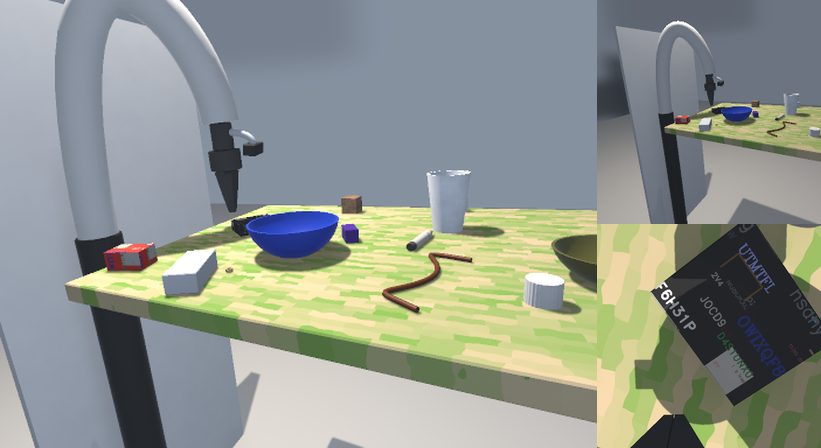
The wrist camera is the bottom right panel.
gripper line-up move for the box at pixel [742, 313]	3.8 centimeters to the right, 6.4 centimeters up.
the box at pixel [742, 313] distance from lens	12.9 centimeters.
